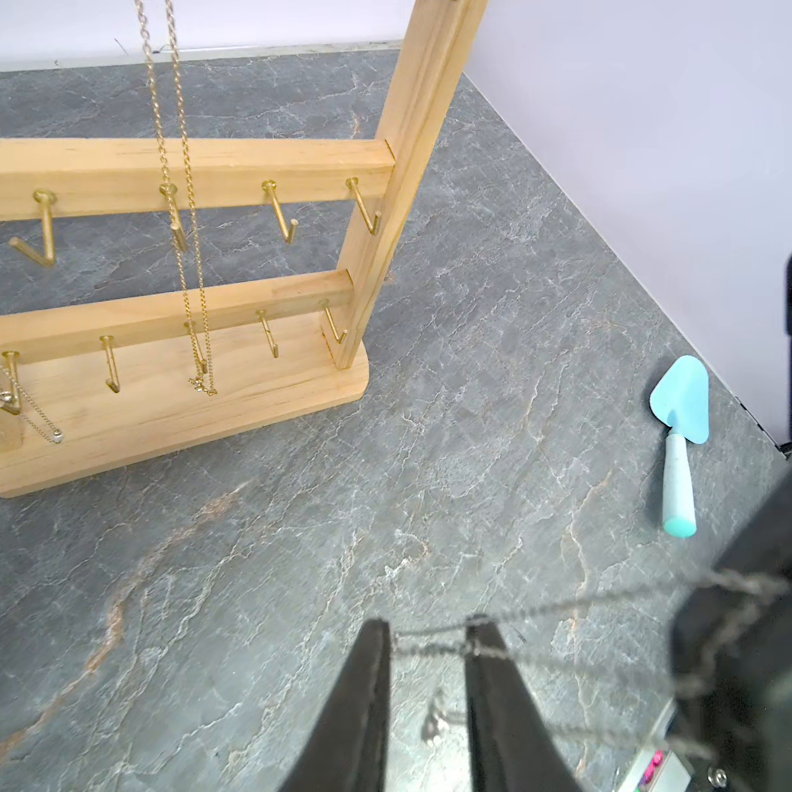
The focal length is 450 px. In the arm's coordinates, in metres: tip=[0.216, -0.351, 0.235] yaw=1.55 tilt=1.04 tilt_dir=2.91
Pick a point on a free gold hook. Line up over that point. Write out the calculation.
Free gold hook: pixel (42, 196)
Going straight down, the gripper lands at: (300, 662)
Gap right in the picture ≈ -0.128 m
Gap up in the picture ≈ 0.132 m
Picture right, in the arm's axes = (cos(yaw), sin(yaw)) = (cos(1.55), sin(1.55)) = (0.021, 1.000)
Picture up, in the arm's axes = (-sin(yaw), cos(yaw)) = (-1.000, 0.021)
Move = gap right × picture right + gap up × picture up = -0.128 × (0.021, 1.000) + 0.132 × (-1.000, 0.021) = (-0.135, -0.125) m
New position = tip + move = (0.216, -0.351) + (-0.135, -0.125) = (0.081, -0.476) m
Distance to move = √((-0.135)² + (-0.125)²) = 0.184 m
Lined up already (within 0.02 m)? 0.184 ≥ 0.02, so no
